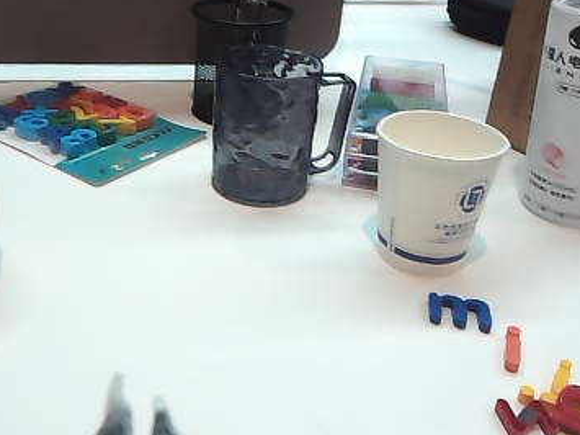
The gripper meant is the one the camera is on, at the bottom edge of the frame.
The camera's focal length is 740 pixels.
do i go right to grab the paper cup at pixel (440, 159)?
Yes
What's the fingertip-to-target distance if the target is the dark mug at pixel (267, 98) (inches)? Roughly is fine. Digits only.
16
The paper cup at pixel (440, 159): how far in front of the fingers, along the direction the hand points (inches)? Roughly is fine. Digits only.
11
